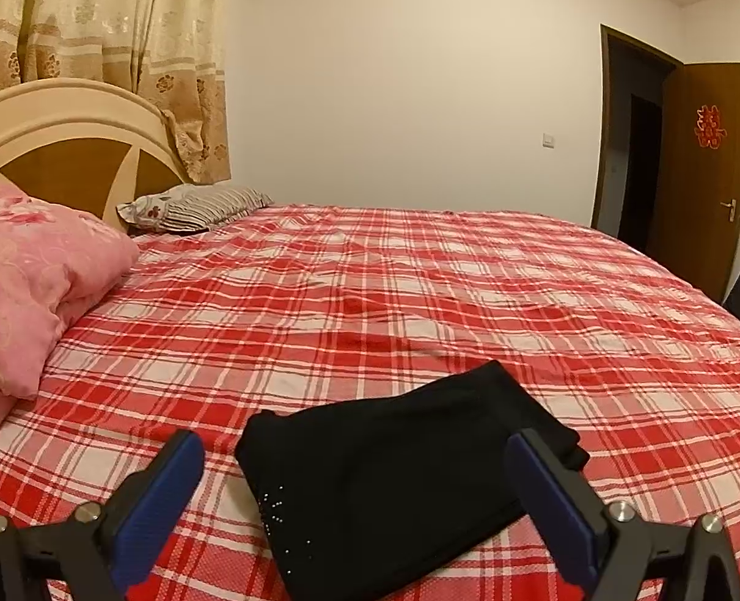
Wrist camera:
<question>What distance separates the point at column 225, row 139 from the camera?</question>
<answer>I'd estimate 172.0 centimetres.</answer>
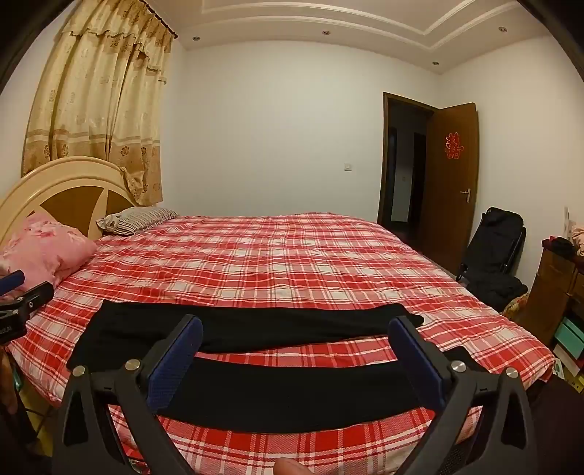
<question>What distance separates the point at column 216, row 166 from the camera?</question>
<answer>I'd estimate 230.6 centimetres.</answer>
